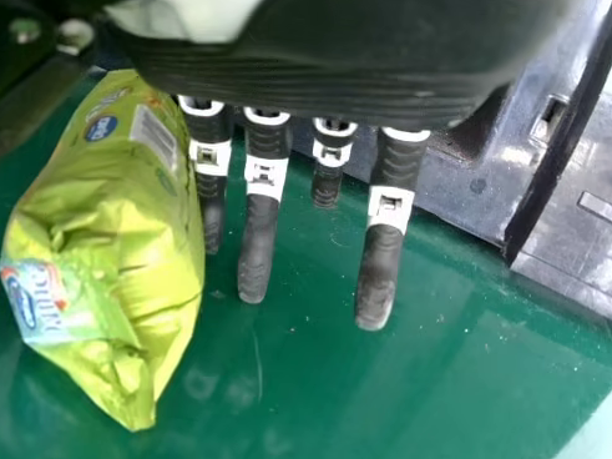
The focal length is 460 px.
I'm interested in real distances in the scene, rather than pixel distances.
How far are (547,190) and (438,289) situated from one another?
0.259 feet

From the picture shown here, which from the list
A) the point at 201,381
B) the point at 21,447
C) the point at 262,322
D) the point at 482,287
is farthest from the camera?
the point at 482,287

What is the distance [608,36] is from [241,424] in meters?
0.244

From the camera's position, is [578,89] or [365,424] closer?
[365,424]

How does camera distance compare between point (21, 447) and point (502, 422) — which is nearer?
point (21, 447)

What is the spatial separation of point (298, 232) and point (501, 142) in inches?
4.91

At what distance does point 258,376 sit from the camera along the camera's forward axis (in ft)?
0.439

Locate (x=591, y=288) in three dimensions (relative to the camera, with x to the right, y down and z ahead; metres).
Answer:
(0.153, 0.033, 0.216)

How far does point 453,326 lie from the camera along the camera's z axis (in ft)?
0.624

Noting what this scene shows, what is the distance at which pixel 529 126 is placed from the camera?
0.230m

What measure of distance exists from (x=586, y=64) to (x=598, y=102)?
3.4cm

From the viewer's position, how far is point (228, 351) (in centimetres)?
13.9

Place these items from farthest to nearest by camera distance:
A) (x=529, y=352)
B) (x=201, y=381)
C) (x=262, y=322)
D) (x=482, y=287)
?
1. (x=482, y=287)
2. (x=529, y=352)
3. (x=262, y=322)
4. (x=201, y=381)

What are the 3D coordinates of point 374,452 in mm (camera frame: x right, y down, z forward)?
(20, 64, 122)

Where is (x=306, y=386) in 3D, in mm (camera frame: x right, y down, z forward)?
(0, 48, 136)

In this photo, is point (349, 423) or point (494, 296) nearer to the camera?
point (349, 423)

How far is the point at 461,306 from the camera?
0.207 metres

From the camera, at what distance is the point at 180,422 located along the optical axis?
11.0cm

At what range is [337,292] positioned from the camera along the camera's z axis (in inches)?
7.30

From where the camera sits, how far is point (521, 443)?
139 millimetres

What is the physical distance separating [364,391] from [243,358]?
0.040m

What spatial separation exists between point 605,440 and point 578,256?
0.325ft

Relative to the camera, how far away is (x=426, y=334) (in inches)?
7.07
